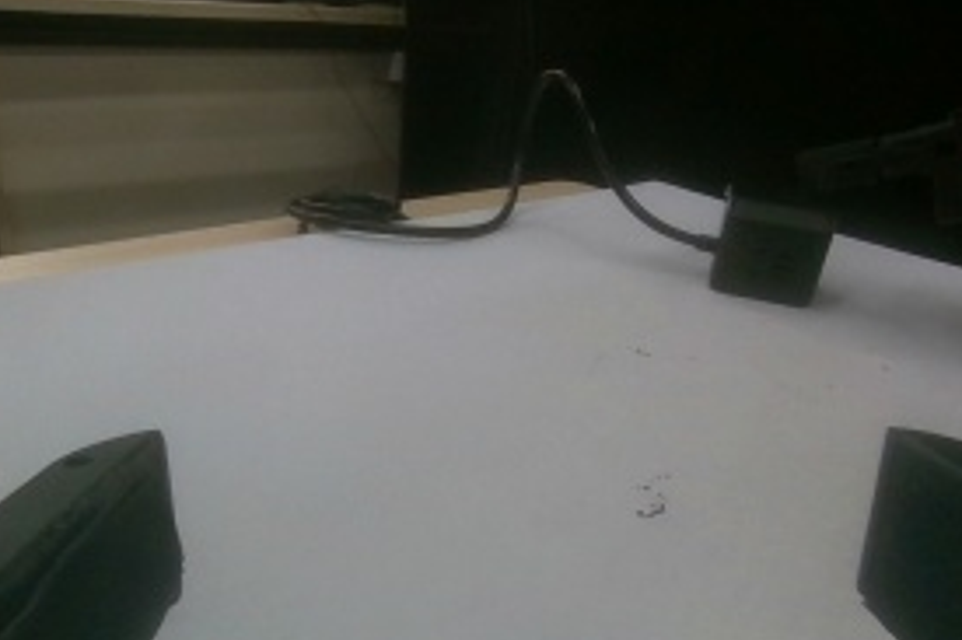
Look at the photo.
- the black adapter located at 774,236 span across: 2.3 inches.
